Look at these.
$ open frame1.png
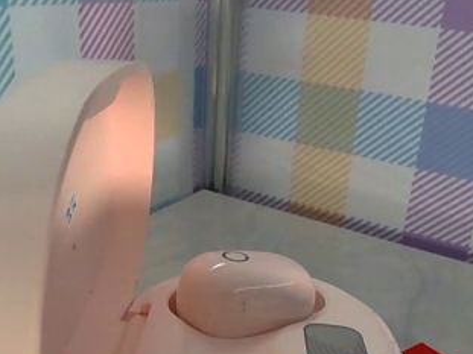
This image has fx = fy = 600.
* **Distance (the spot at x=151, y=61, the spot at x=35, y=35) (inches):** 7.3
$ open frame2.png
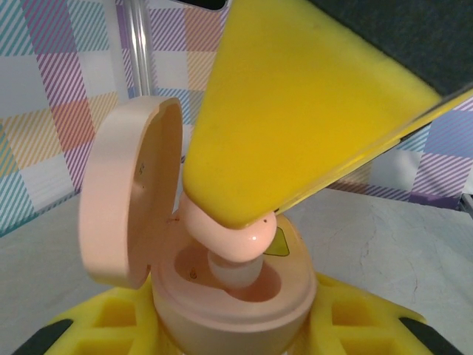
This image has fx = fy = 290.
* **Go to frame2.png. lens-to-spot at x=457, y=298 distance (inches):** 13.7
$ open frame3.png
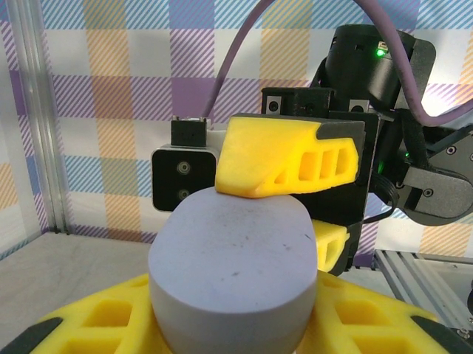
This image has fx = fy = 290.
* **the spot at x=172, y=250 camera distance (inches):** 2.5
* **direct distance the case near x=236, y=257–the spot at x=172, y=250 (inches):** 0.6
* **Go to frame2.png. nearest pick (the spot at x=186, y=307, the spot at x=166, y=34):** spot at x=186, y=307
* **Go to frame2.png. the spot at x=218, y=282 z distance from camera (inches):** 2.6
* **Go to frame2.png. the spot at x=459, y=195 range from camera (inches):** 23.1
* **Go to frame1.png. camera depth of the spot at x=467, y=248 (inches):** 30.2
